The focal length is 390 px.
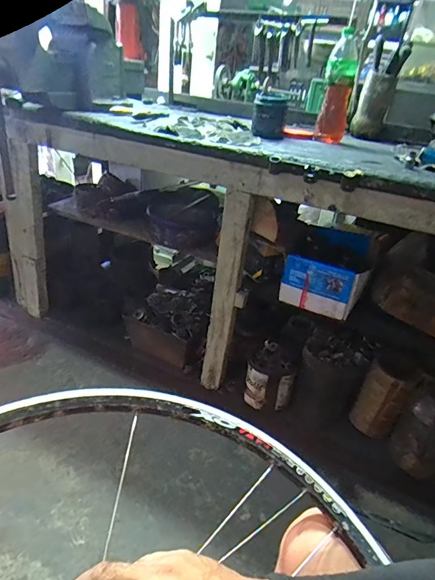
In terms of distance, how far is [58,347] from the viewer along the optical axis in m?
1.49

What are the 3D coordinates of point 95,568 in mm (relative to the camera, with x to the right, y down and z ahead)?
(-94, 214, 303)

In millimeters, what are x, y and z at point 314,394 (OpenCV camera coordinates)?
(285, 309, 1159)

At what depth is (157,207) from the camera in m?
1.39

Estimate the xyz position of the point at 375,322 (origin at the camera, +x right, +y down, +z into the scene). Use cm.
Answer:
(43.8, 8.9, 109.3)

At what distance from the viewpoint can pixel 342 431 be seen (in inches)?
45.70

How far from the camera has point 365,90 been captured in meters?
1.18

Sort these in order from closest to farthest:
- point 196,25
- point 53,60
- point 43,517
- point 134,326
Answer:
1. point 43,517
2. point 53,60
3. point 134,326
4. point 196,25

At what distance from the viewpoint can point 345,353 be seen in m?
1.09

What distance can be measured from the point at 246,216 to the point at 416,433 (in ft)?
2.41

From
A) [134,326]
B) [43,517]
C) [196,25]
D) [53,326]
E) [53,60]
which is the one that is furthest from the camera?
[196,25]

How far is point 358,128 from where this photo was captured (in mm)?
1236

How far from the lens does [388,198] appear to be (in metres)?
0.83

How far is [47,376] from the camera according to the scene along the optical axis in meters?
1.37

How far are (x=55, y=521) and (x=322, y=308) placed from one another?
2.787 feet

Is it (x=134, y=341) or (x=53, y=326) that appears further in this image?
(x=53, y=326)

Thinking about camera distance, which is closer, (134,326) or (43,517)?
(43,517)

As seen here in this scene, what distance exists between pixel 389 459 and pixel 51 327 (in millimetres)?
1248

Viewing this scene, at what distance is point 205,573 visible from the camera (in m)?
0.31

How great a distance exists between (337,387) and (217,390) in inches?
15.17

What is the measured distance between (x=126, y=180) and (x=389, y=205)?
1.07 meters

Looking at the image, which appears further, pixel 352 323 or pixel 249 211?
pixel 352 323

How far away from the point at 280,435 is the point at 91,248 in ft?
3.44
